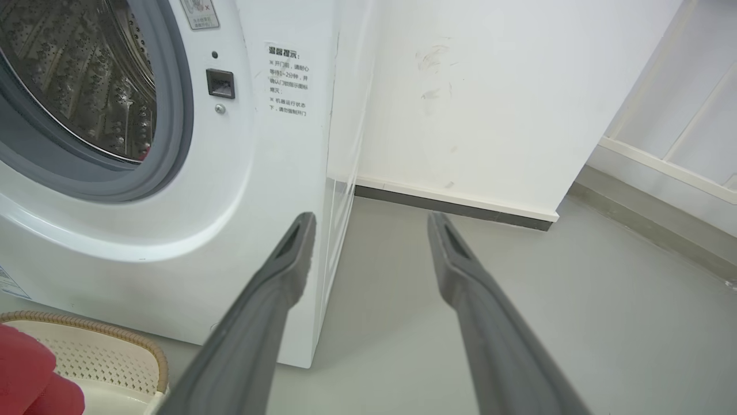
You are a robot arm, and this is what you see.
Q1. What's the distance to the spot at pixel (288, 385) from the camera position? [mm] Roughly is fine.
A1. The depth is 483 mm.

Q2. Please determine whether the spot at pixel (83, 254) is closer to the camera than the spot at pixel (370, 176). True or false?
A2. True

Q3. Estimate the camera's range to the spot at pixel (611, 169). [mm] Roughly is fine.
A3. 1299 mm.

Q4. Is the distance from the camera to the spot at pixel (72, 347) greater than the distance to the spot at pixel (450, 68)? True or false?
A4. False

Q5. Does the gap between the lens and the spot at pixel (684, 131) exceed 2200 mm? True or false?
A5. False

